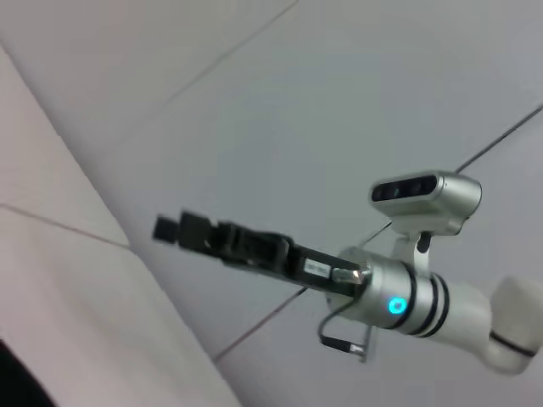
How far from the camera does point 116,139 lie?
824mm

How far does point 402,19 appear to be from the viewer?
2.585 feet

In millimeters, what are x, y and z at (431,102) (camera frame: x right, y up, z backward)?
(243, 153, -762)

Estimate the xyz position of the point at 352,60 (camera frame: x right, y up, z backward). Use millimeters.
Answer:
(132, 222, -790)

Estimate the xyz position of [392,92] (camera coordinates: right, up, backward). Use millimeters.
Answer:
(189, 169, -773)

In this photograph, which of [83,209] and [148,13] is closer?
[83,209]

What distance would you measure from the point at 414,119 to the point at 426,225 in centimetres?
34.6

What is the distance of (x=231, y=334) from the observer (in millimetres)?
754

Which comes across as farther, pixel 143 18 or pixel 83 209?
pixel 143 18

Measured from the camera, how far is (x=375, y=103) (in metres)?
0.775

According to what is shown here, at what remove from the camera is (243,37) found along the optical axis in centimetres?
82.1

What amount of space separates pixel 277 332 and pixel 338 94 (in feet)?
1.203

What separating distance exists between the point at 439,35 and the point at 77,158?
1.929 feet

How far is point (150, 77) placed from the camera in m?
0.832

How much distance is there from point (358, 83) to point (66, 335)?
0.549 metres

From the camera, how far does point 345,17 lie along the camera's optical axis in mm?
802

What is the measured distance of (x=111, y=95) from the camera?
836mm

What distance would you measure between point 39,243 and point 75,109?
39.5cm

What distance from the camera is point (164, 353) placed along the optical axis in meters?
0.605

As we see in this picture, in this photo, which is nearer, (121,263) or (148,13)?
(121,263)

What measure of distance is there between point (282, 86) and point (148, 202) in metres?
0.274
